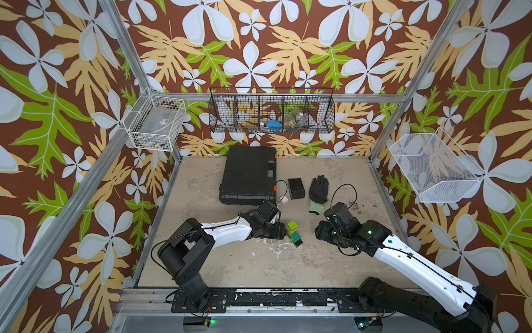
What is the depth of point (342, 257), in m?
0.862
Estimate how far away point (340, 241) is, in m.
0.622
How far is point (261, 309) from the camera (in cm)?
74.3
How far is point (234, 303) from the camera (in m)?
0.759
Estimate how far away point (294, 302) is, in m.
0.762
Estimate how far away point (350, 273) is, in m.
0.825
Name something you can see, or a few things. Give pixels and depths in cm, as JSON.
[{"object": "black green work glove", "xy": [318, 191], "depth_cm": 105.9}, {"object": "small black battery box", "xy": [297, 191], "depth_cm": 101.3}, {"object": "black base rail", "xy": [192, 300], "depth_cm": 62.2}]
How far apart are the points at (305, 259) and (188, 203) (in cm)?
62.2
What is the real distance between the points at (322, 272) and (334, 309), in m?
0.130
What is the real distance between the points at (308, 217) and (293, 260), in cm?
22.4
